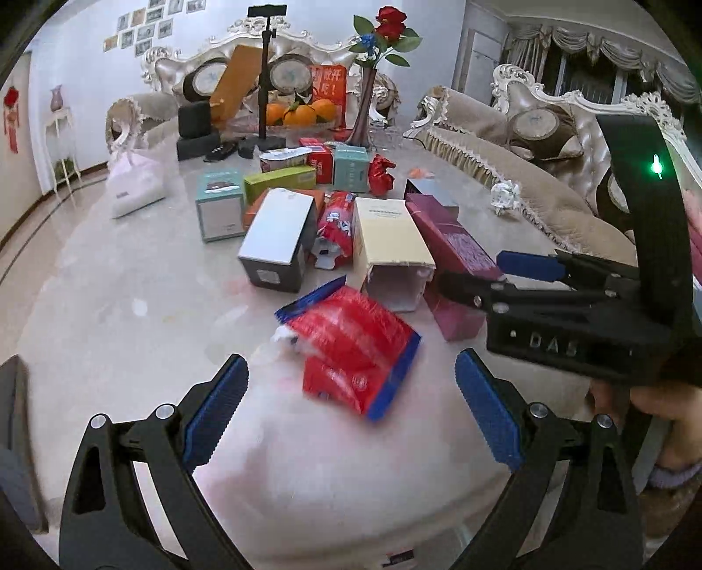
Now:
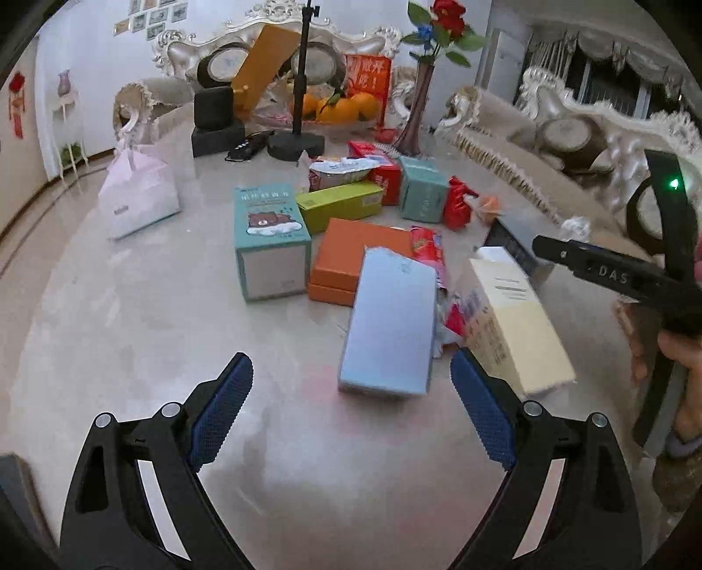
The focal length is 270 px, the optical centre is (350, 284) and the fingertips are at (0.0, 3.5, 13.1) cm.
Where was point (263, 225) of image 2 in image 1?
[215, 188]
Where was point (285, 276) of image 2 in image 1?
[229, 221]
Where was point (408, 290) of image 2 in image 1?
[290, 209]
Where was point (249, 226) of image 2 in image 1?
[206, 189]
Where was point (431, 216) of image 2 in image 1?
[357, 187]
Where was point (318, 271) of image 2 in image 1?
[248, 215]
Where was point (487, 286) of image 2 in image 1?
[361, 209]
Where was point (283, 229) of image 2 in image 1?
[227, 189]
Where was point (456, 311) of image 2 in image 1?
[347, 237]
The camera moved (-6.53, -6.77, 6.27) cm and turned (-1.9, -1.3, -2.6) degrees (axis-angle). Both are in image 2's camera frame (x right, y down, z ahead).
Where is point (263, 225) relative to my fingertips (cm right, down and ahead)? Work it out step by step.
Match in image 1: (215, 188)
Lens distortion: too large to triangulate
Depth by eye ≈ 16.1 cm
Right of the camera ≈ -5.5 cm
Down from the camera ≈ -3.7 cm
From the fingertips = (right, down, depth) - fingertips = (-5.5, -3.7, 16.1) - (0.0, 3.5, 13.1) = (-5.5, -7.2, 3.0) cm
Would the fingertips close on that exact spot? no
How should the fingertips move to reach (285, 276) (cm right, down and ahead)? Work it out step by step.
Match in image 1: (229, 221)
Lens distortion: too large to triangulate
Depth by eye ≈ 17.1 cm
Right of the camera = (x - centre x) * depth / focal length = (285 - 350) * 17.1 / 270 = -4.1 cm
Down from the camera = (y - centre y) * depth / focal length = (276 - 284) * 17.1 / 270 = -0.5 cm
From the fingertips = (right, down, depth) - fingertips = (-4.1, -0.5, 17.1) - (0.0, 3.5, 13.1) = (-4.1, -4.0, 4.0) cm
Would the fingertips close on that exact spot? no
